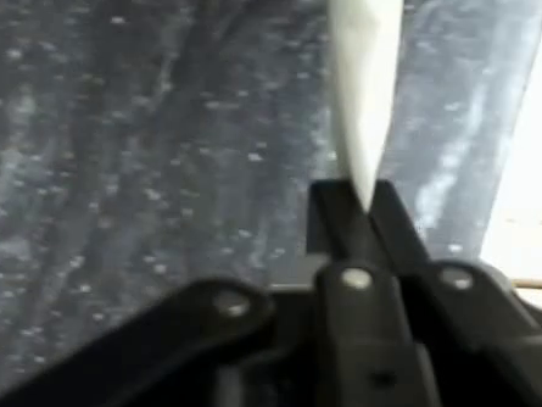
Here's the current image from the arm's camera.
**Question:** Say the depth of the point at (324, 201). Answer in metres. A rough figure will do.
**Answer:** 0.16 m.

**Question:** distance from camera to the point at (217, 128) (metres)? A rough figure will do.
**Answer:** 0.23 m.

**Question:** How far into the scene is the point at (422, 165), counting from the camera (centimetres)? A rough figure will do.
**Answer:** 23 cm.

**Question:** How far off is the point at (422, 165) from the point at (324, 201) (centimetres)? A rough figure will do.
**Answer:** 8 cm.

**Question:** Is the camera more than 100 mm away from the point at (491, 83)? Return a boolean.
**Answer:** True

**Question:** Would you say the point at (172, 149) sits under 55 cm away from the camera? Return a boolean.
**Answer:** True

